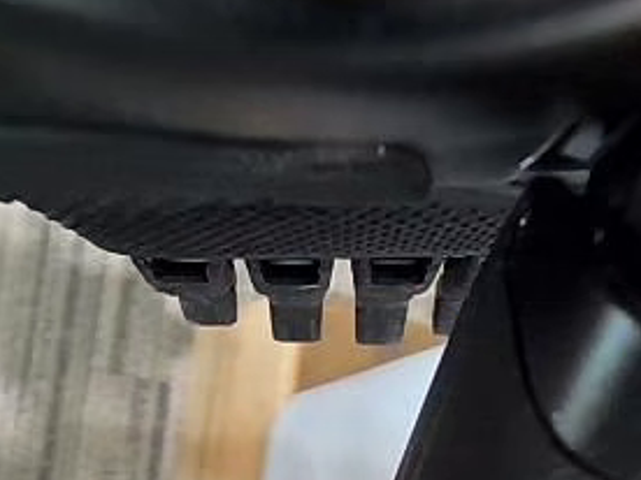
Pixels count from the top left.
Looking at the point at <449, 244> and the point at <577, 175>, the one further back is the point at <449, 244>.
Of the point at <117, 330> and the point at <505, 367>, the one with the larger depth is the point at <117, 330>.
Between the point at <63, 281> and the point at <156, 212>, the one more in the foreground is the point at <156, 212>.
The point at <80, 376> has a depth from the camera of 54.3 centimetres.
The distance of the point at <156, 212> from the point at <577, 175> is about 5.4 centimetres.
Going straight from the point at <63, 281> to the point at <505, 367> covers 52.6 centimetres.
